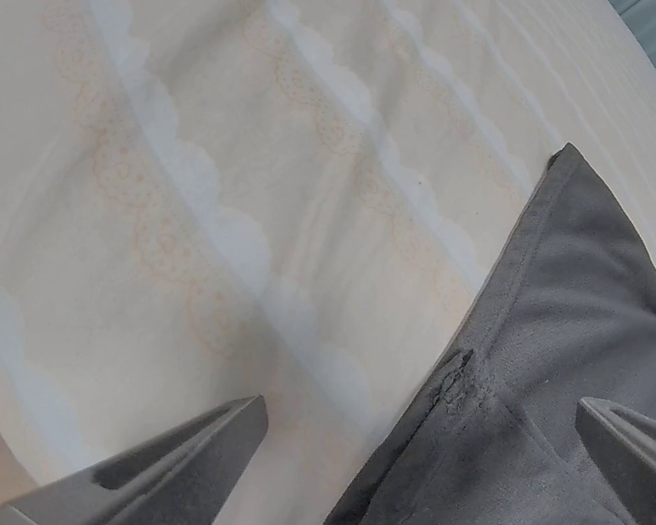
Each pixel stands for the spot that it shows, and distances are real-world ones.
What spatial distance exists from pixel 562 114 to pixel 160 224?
289 mm

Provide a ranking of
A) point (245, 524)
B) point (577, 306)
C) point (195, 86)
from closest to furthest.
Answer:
point (245, 524), point (195, 86), point (577, 306)

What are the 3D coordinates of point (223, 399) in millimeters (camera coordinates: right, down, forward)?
(-32, 40, 98)

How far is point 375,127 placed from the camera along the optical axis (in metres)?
0.14

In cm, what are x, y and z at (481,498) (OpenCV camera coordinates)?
(5.2, 9.1, 10.3)

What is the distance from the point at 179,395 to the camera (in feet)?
0.31

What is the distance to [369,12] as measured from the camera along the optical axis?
162mm

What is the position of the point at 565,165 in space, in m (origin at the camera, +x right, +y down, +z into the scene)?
(0.148, -0.062, 0.173)

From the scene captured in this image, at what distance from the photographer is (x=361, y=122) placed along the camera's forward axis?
140 millimetres

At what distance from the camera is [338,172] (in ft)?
0.43

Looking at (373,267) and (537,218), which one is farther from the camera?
(537,218)

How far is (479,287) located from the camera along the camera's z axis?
0.454 ft

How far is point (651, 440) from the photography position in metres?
0.05

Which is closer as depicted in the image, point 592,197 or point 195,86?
point 195,86

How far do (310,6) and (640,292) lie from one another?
28.6 cm

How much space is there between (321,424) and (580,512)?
14.1 centimetres

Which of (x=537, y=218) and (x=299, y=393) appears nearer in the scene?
(x=299, y=393)

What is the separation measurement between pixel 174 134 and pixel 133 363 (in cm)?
7.4

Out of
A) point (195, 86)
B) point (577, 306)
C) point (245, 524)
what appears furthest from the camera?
point (577, 306)

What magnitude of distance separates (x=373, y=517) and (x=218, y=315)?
78 mm

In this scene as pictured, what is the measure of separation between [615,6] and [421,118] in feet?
5.18

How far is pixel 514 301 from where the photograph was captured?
0.446 feet

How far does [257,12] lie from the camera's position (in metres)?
0.14
